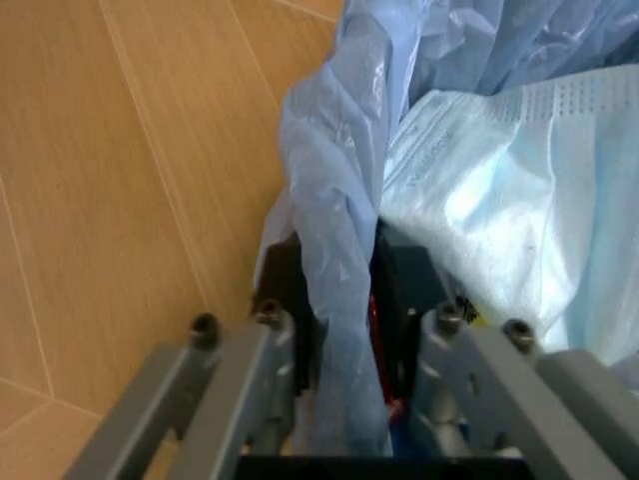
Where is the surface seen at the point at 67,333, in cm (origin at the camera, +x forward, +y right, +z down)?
(28.6, -22.3, 6.1)

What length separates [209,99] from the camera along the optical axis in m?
0.37

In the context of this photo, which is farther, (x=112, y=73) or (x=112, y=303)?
(x=112, y=73)

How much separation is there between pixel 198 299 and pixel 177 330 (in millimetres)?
28

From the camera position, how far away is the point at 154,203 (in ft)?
1.07

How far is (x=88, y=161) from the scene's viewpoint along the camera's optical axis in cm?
32.5

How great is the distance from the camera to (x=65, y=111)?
33.5 cm

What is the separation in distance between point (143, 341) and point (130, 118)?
7.07 inches

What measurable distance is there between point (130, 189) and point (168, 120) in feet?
0.23

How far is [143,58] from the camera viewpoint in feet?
1.20

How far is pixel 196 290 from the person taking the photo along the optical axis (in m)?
0.31

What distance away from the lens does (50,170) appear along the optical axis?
0.32 m

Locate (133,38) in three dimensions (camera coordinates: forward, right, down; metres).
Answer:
(0.369, -0.211, -0.175)

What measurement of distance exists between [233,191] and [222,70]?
11.8 cm

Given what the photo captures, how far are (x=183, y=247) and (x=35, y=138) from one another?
17.3cm

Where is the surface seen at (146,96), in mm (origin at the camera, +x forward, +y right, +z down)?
(354, -188, -119)

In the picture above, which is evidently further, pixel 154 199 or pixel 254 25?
pixel 254 25

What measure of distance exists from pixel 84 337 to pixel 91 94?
194mm

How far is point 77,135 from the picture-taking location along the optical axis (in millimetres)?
330

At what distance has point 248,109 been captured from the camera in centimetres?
37.0

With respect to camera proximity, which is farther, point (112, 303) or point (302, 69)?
point (302, 69)
